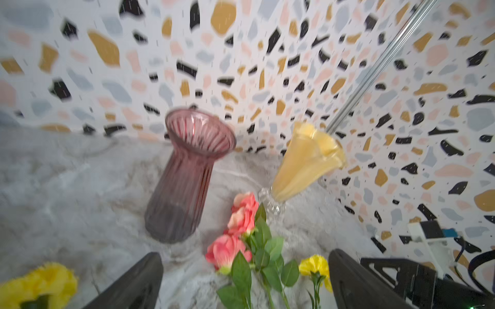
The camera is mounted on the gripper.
Q1. How far am I from the purple vase at (171, 213), measured at the fingertips? Reply in plain English.
A1. My estimate: 22.6 cm.

